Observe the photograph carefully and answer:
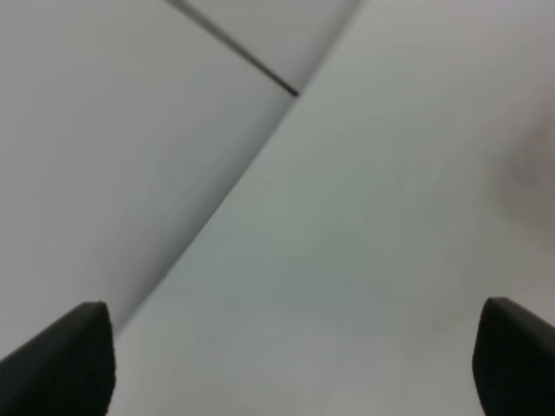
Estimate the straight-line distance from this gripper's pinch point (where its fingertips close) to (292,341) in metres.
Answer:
0.175

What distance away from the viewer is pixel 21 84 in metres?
0.293

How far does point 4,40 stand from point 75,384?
0.790 ft

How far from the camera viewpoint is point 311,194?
1.015 ft

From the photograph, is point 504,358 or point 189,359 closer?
point 504,358

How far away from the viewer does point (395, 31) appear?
312 millimetres

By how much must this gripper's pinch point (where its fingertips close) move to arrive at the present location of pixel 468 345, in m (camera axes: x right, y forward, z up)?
(0.083, 0.123, -0.032)

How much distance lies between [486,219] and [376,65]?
0.373ft

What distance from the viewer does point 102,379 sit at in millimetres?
118

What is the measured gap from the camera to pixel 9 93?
11.56 inches

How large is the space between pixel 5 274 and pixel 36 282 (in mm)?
21

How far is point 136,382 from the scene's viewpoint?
0.354 metres

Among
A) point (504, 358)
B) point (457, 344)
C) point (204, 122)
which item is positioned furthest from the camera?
point (204, 122)

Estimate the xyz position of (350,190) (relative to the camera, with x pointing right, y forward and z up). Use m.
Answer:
(0.039, 0.297, 0.012)

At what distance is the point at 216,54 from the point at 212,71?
0.035 feet

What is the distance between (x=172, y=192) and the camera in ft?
1.193

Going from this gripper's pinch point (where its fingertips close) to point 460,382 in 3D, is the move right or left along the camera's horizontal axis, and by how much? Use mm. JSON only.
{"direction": "right", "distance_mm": 78}

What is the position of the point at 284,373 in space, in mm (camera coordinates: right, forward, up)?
(1, 292, -90)

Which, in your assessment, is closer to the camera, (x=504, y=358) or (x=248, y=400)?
(x=504, y=358)

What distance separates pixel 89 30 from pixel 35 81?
0.041 meters

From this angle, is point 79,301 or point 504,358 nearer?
point 504,358

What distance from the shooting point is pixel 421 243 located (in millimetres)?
269

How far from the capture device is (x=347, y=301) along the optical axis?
0.282 m

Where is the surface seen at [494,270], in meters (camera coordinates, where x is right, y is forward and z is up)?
(0.101, 0.252, -0.028)

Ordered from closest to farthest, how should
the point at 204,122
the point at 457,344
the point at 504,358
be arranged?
the point at 504,358 < the point at 457,344 < the point at 204,122

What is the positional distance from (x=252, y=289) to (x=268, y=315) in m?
0.020

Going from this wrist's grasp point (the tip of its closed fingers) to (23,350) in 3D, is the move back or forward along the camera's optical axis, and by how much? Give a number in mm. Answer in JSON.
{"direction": "back", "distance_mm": 26}
